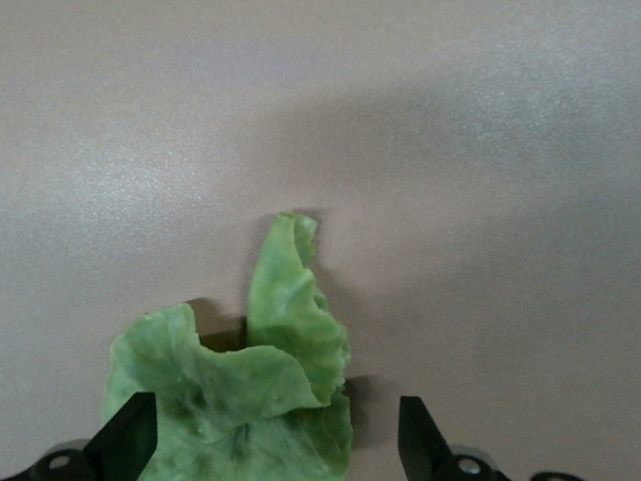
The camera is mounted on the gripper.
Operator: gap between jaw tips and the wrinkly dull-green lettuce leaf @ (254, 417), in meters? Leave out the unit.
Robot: 0.017
